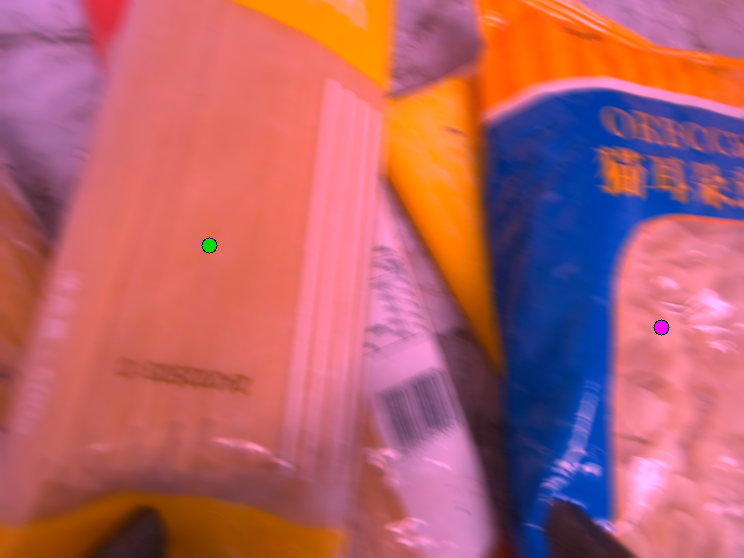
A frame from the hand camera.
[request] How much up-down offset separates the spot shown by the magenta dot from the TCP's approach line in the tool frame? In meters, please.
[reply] Up 0.019 m.
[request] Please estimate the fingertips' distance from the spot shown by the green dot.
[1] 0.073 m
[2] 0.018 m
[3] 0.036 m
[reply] 1
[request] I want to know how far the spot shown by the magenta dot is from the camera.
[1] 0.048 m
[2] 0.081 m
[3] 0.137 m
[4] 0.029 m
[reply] 3
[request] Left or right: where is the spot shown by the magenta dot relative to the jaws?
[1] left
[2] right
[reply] 2
